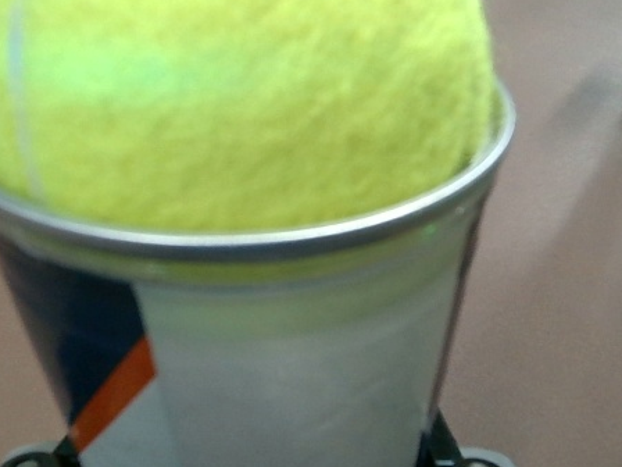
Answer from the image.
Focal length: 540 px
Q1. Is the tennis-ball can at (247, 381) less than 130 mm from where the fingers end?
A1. Yes.

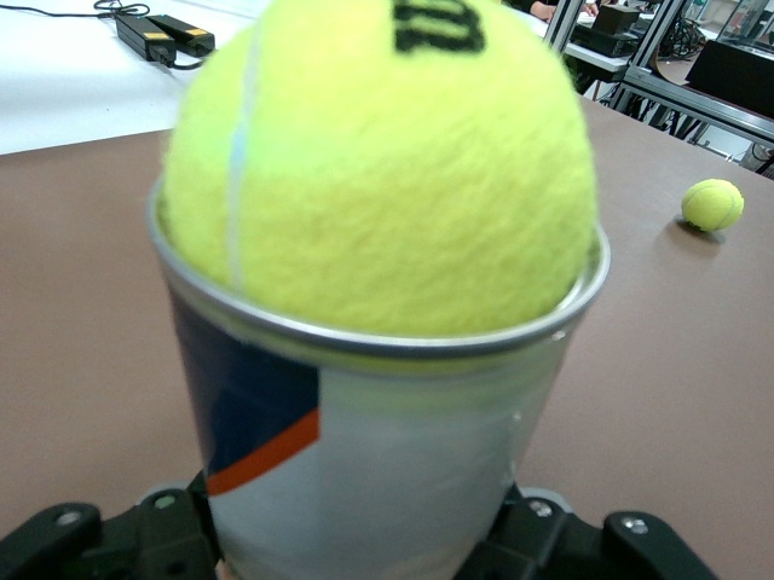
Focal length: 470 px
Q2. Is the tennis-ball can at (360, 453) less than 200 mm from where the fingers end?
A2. Yes.

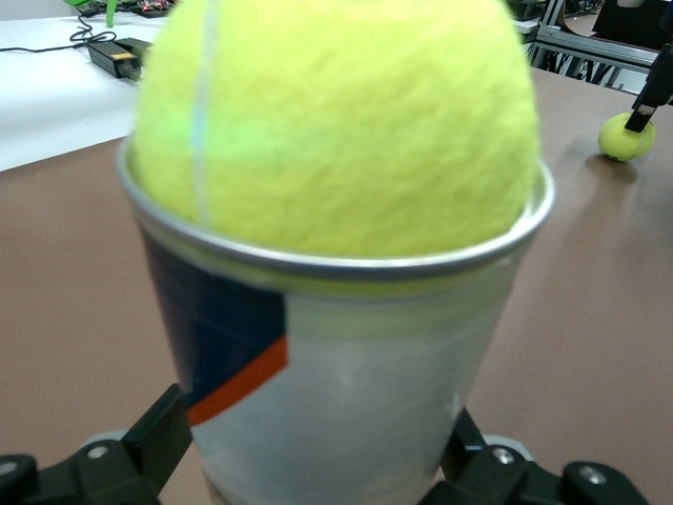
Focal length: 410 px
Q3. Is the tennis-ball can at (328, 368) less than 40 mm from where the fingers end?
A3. No.

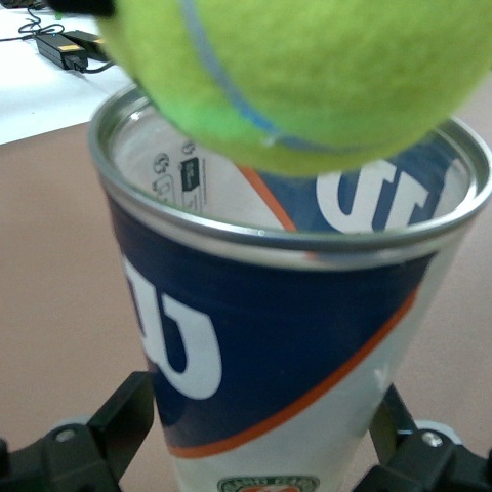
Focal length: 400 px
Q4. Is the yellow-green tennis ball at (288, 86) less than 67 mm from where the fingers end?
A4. No.

